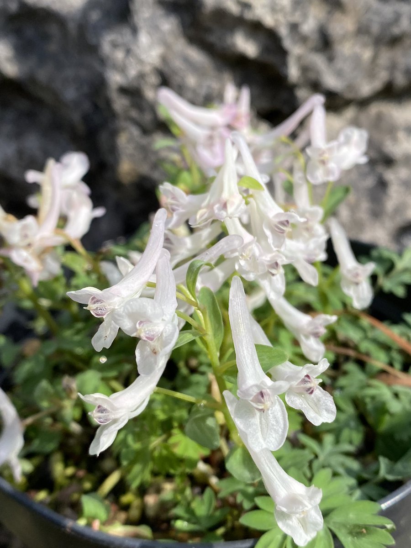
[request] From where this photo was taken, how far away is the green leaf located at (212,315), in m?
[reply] The camera is 0.10 m from the green leaf located at (212,315).
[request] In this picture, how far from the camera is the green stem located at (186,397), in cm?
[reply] Somewhere near 10 cm.
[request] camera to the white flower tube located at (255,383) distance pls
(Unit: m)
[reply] About 0.09 m from the camera.
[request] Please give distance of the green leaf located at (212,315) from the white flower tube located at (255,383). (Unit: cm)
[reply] Best guess: 1 cm.
